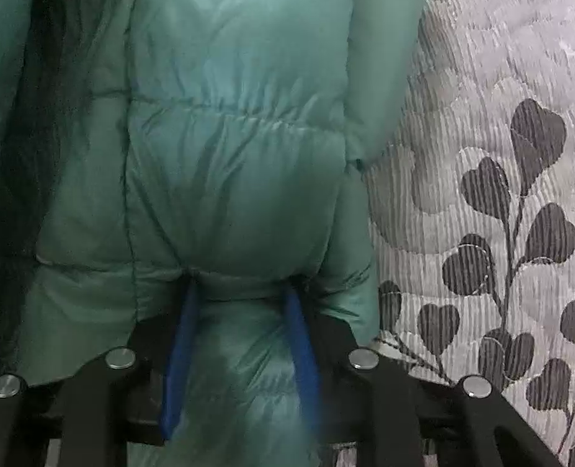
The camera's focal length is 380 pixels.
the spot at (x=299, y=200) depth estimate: 4 inches.
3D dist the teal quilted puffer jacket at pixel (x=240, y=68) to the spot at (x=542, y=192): 4 inches.
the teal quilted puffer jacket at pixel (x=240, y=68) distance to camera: 4 inches.
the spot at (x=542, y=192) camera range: 5 inches.
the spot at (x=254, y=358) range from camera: 4 inches.
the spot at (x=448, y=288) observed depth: 5 inches.
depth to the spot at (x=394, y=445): 2 inches.
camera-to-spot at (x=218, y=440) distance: 4 inches.
